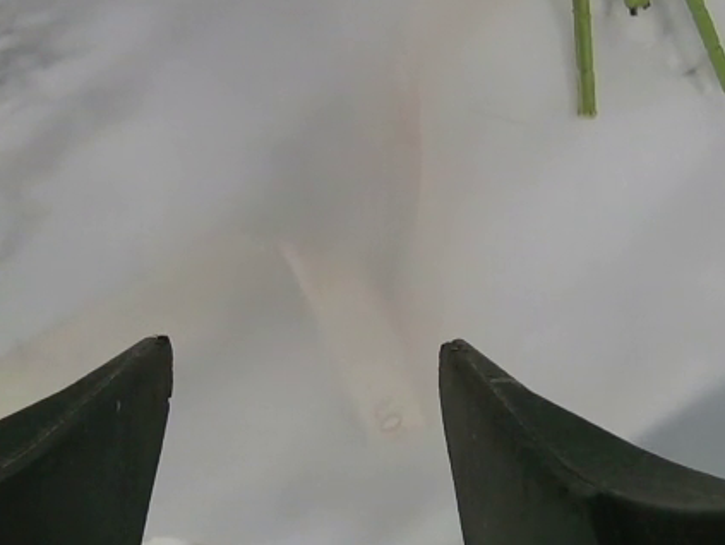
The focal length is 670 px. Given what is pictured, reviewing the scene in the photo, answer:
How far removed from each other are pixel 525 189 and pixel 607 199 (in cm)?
3.8

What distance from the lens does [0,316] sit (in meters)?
0.23

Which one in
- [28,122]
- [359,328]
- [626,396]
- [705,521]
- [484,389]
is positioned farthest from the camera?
[626,396]

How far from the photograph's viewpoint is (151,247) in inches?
9.17

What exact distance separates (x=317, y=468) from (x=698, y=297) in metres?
0.19

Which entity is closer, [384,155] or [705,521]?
[705,521]

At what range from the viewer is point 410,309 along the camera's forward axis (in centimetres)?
27.2

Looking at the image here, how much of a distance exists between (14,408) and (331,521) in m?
0.15

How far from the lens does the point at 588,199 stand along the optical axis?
273 millimetres

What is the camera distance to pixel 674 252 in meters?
0.30

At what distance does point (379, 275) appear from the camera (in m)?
0.26

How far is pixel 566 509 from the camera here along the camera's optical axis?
7.1cm

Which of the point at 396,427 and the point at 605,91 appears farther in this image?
the point at 396,427

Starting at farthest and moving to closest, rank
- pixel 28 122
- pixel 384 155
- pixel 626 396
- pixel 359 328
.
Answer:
pixel 626 396, pixel 359 328, pixel 384 155, pixel 28 122

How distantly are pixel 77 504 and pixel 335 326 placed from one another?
175 millimetres

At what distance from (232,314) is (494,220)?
0.354ft

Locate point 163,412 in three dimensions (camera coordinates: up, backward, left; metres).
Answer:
(-0.030, -0.142, 0.043)

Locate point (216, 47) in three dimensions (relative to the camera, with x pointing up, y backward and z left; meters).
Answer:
(0.072, -0.212, 0.047)

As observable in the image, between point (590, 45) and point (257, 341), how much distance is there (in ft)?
0.54

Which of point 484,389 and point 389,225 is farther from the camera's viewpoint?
point 389,225

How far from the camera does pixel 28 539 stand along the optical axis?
0.258 ft

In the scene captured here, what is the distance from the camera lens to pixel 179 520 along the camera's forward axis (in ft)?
0.93

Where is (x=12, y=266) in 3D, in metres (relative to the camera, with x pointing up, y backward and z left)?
(0.002, -0.222, 0.119)
